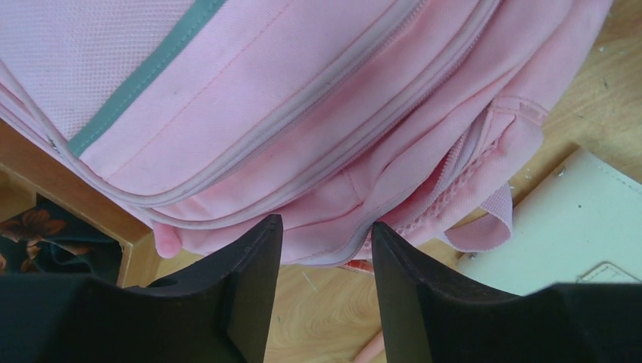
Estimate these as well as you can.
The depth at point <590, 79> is 16.5 centimeters.
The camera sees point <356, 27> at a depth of 12.3 centimeters.
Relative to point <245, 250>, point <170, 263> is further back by 21.8 centimeters.
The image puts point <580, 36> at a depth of 12.5 centimeters.
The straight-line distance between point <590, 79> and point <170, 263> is 35.2 centimeters.
